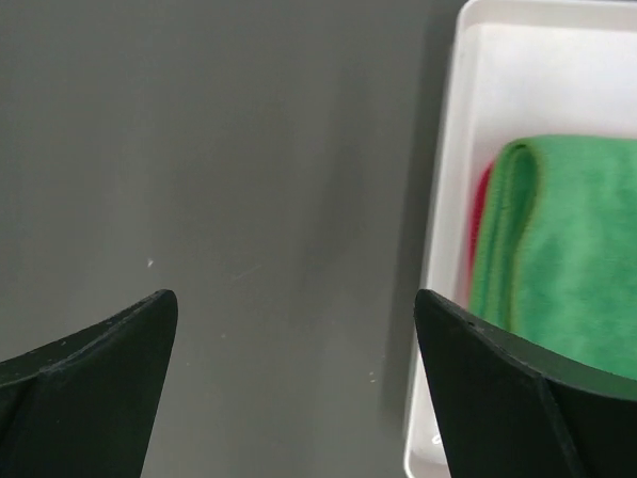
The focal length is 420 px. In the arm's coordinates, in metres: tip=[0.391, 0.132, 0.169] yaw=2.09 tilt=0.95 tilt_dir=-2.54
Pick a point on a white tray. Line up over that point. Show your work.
White tray: pixel (544, 65)
Going straight down, the gripper lands at: (322, 286)
Offset right in the image ~ 0.139 m
Offset up in the image ~ 0.136 m
Image right, in the arm's axes = (cos(yaw), sin(yaw)) = (cos(2.09), sin(2.09)) = (-0.496, 0.868)
Image up, in the arm's axes = (-sin(yaw), cos(yaw)) = (-0.868, -0.496)
Move = offset right * image right + offset up * image up = 0.139 * (-0.496, 0.868) + 0.136 * (-0.868, -0.496) = (-0.187, 0.053) m
Target = tip + move = (0.391, 0.132) + (-0.187, 0.053) = (0.204, 0.185) m
Distance to move = sqrt((-0.187)**2 + 0.053**2) = 0.194 m
Already lined up (within 0.02 m)? 0.194 >= 0.02, so no
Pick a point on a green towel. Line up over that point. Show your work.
Green towel: pixel (560, 273)
Going straight down, the gripper lands at: (322, 286)
Offset right in the image ~ 0.132 m
Offset up in the image ~ 0.010 m
Image right, in the arm's axes = (cos(yaw), sin(yaw)) = (cos(2.09), sin(2.09)) = (-0.496, 0.868)
Image up, in the arm's axes = (-sin(yaw), cos(yaw)) = (-0.868, -0.496)
Move = offset right * image right + offset up * image up = 0.132 * (-0.496, 0.868) + 0.010 * (-0.868, -0.496) = (-0.074, 0.110) m
Target = tip + move = (0.391, 0.132) + (-0.074, 0.110) = (0.317, 0.242) m
Distance to move = sqrt((-0.074)**2 + 0.110**2) = 0.133 m
Already lined up (within 0.02 m)? 0.133 >= 0.02, so no
